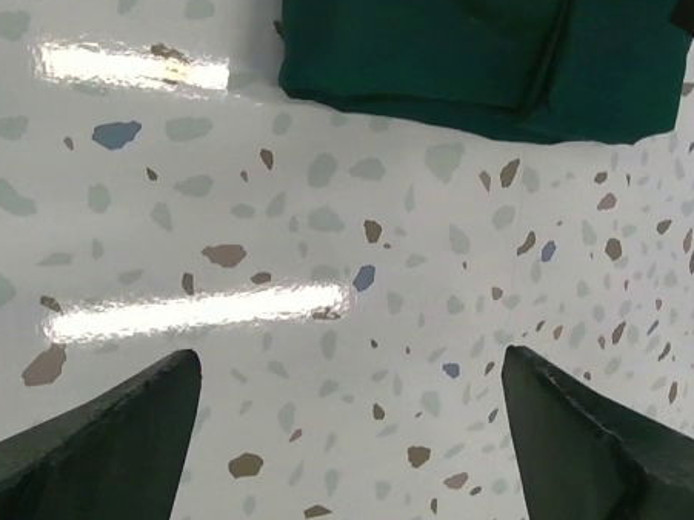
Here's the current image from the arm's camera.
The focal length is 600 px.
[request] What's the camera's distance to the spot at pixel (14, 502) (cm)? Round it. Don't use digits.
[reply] Eight centimetres
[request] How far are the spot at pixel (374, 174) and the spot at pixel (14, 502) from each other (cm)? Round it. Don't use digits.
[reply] Twenty-six centimetres
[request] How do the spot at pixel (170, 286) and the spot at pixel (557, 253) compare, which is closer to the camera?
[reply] The spot at pixel (170, 286)
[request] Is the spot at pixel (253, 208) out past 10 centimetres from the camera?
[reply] Yes
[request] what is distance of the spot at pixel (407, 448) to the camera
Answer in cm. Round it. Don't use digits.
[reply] Thirty-seven centimetres
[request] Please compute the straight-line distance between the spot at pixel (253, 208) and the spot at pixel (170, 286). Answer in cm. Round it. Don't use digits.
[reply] Five centimetres
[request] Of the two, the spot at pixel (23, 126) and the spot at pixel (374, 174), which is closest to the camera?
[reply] The spot at pixel (23, 126)
